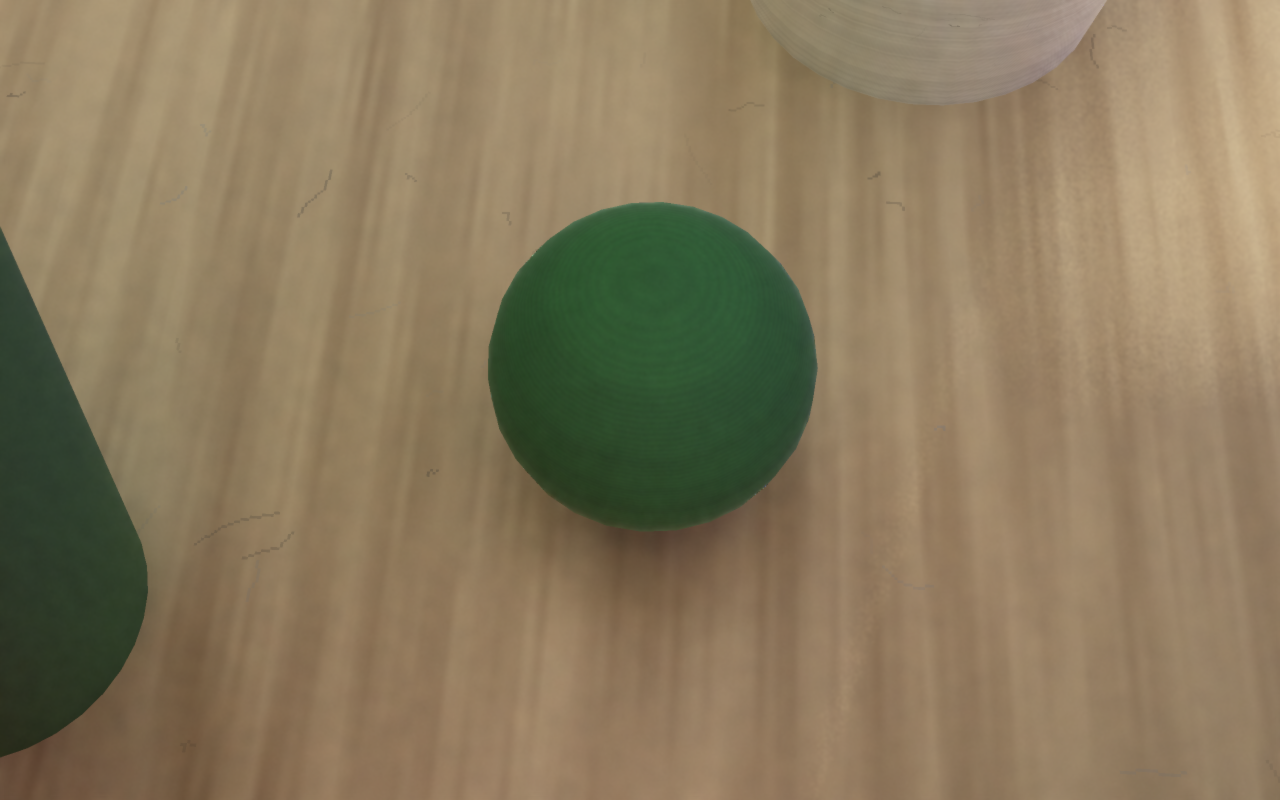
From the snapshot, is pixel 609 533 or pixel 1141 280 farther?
pixel 1141 280

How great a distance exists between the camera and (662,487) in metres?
0.210

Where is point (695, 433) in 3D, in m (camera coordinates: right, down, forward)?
(0.007, 0.004, 0.205)

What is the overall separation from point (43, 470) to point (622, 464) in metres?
0.072

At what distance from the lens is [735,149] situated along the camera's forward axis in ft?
0.902

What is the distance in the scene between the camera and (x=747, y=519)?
241 mm

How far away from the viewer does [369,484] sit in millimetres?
244

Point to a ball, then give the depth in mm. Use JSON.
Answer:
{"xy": [652, 366], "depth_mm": 203}

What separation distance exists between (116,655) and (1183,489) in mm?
163

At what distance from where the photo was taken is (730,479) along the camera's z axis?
0.696 feet

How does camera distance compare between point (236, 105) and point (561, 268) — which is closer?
point (561, 268)

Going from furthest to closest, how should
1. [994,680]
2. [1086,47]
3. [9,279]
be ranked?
[1086,47] > [994,680] > [9,279]

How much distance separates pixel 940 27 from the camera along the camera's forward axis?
25.6 cm

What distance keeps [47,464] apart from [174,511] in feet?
0.197

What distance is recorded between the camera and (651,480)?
208mm

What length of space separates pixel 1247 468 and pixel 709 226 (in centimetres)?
9.8

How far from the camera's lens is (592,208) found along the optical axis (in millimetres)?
269

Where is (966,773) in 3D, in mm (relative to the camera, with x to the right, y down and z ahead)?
(47, 53, 222)
